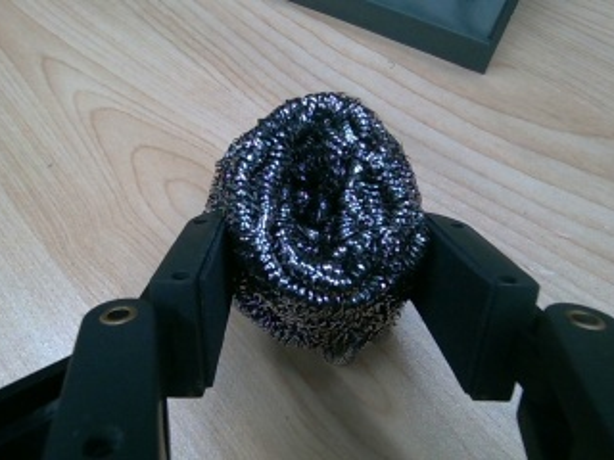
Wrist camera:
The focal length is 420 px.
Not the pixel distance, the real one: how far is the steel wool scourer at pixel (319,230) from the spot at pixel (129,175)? Approx. 94 millimeters.
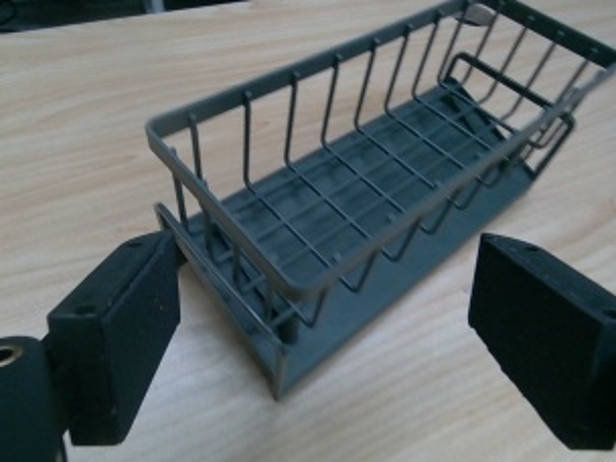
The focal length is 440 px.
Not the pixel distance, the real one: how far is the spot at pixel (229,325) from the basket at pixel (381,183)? Approx. 127 millimeters.
